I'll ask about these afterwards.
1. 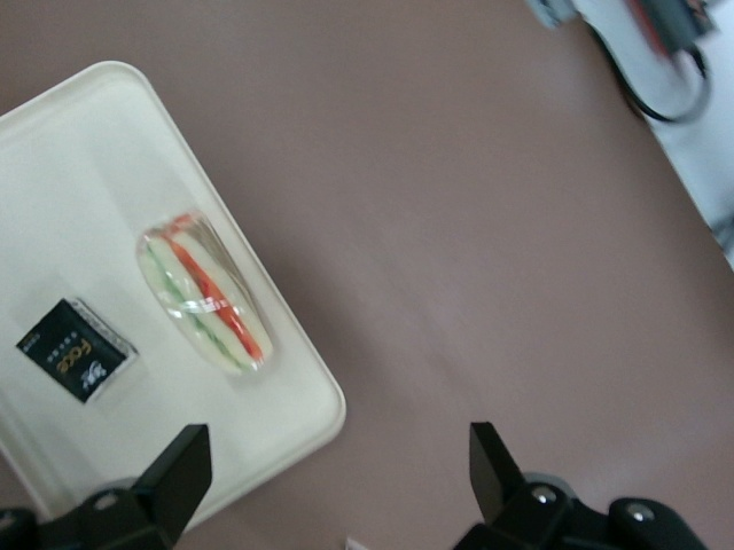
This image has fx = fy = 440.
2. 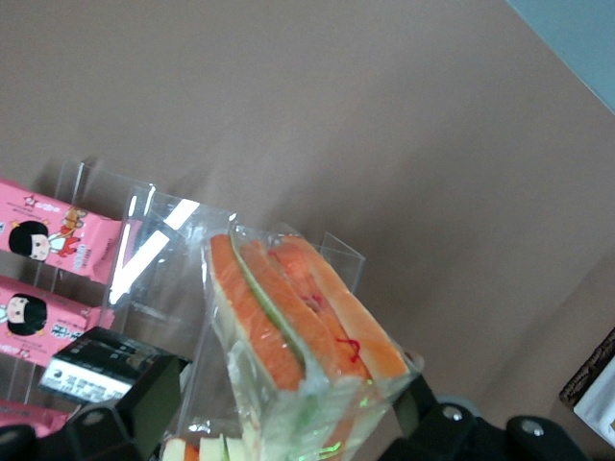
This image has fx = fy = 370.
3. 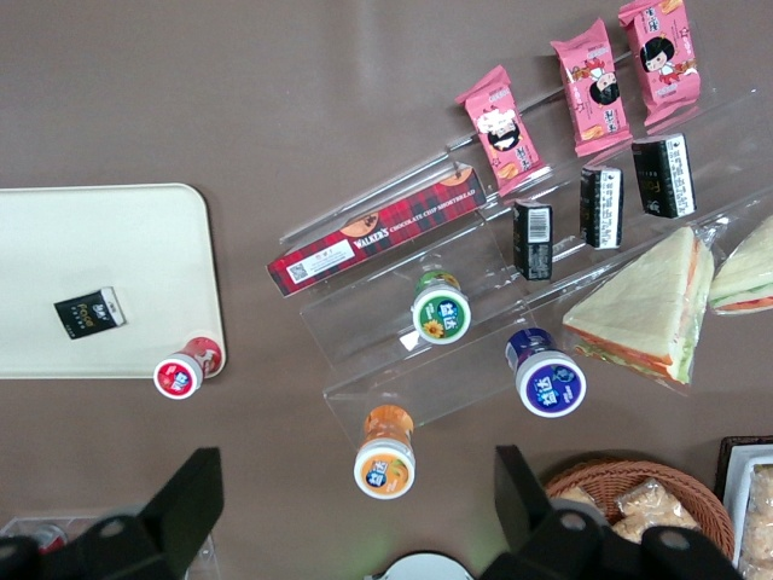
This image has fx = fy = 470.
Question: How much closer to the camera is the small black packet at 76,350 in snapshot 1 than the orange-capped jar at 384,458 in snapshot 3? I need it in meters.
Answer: 0.06

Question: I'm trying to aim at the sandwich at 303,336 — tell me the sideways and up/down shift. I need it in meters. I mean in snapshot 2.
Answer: 0.01 to the right, then 0.02 up

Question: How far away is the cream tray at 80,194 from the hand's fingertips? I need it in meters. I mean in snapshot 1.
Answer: 0.36

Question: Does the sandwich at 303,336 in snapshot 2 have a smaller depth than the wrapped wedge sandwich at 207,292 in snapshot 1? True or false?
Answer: True.

